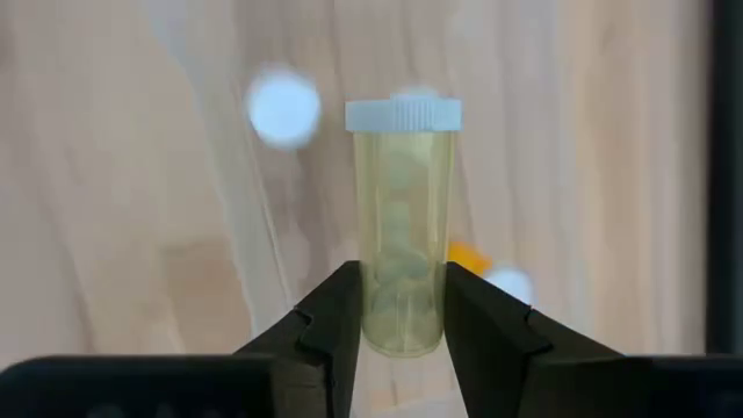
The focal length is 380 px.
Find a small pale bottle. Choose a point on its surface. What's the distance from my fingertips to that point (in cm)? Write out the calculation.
Where the fingertips would meet: pixel (405, 275), depth ≈ 10.9 cm
Small pale bottle: pixel (404, 221), depth ≈ 8.7 cm
Forward = object depth − fingertip depth = 8.7 − 10.9 = -2.2 cm
Right of the fingertips ≈ -0.2 cm
Down from the fingertips ≈ -1.6 cm
Distance = √(forward² + right² + down²) = √((-2.2)² + (-0.2)² + (-1.6)²) = 2.7 cm
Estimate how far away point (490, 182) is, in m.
0.23
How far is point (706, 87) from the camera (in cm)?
23.4
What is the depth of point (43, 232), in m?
0.20
